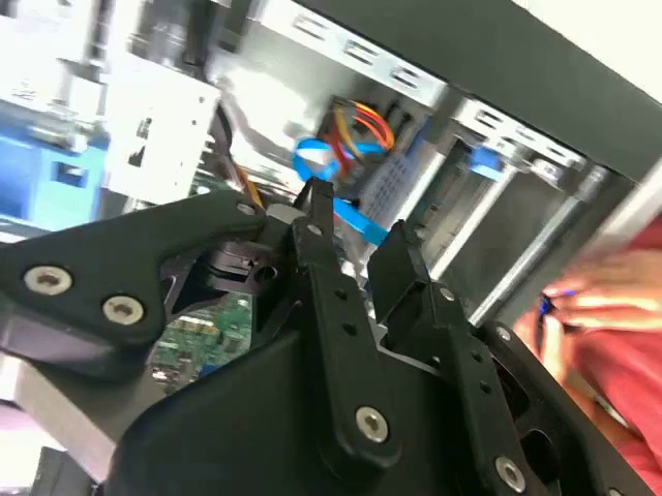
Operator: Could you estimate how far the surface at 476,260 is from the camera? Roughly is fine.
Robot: 12 in
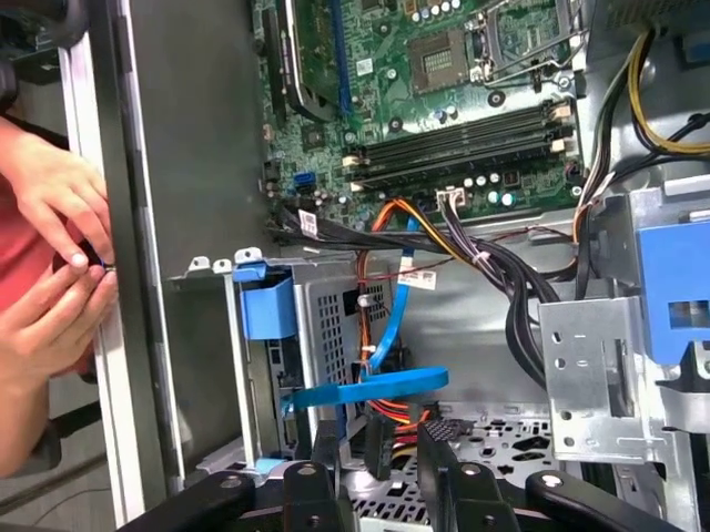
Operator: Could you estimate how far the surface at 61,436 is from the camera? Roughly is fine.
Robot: 31 in
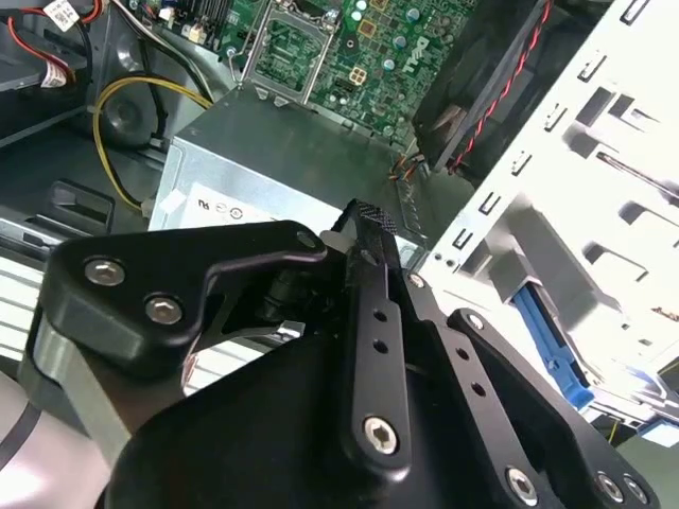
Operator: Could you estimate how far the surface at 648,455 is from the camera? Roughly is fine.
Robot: 68 in
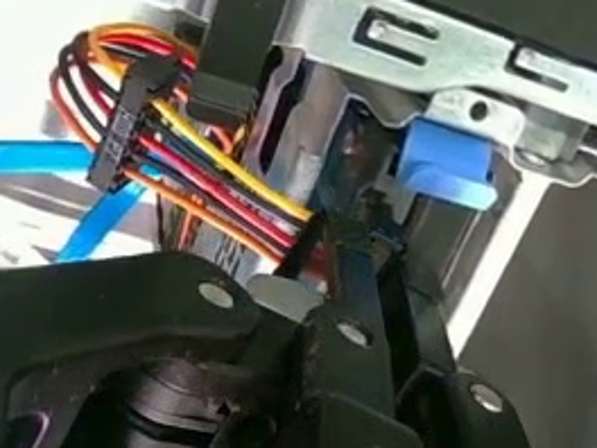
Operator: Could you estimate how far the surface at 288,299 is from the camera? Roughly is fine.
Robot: 5 in
